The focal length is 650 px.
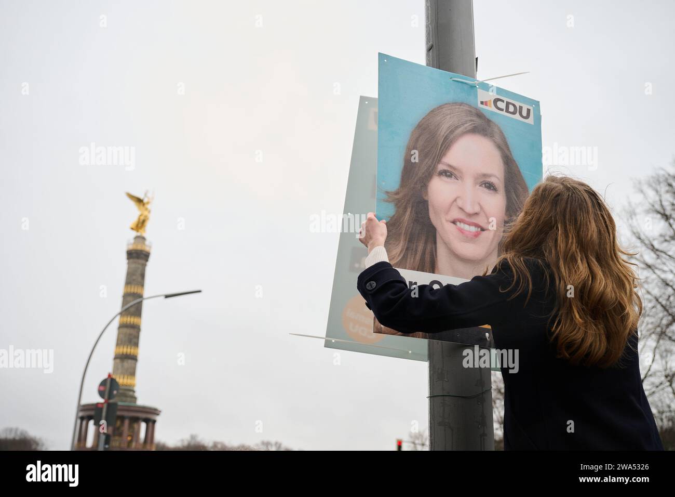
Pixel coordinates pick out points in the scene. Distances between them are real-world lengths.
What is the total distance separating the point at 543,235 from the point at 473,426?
3.75 ft

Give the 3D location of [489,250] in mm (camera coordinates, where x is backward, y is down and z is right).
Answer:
(-3627, 13, 849)

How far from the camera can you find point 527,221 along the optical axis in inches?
101

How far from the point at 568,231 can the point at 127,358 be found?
198 feet

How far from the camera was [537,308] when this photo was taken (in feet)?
7.55

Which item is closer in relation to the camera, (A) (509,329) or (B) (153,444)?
(A) (509,329)

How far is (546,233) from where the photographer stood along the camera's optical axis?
2.52 meters

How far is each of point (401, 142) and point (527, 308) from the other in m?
1.50

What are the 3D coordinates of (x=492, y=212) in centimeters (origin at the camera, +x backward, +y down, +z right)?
(-368, -20, 88)

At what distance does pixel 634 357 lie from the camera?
229 cm

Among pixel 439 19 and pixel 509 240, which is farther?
pixel 439 19

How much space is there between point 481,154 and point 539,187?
3.86 ft

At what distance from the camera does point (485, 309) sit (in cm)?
233

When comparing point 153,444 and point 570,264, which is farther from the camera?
point 153,444

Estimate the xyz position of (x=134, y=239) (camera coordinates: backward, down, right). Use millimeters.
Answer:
(-62844, -880, -19687)

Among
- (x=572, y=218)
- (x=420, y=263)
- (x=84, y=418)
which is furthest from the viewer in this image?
(x=84, y=418)

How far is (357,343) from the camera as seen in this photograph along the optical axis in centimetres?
416

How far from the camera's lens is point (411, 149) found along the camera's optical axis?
356cm

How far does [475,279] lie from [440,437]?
1129 millimetres

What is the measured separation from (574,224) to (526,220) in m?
0.19

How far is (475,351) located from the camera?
130 inches
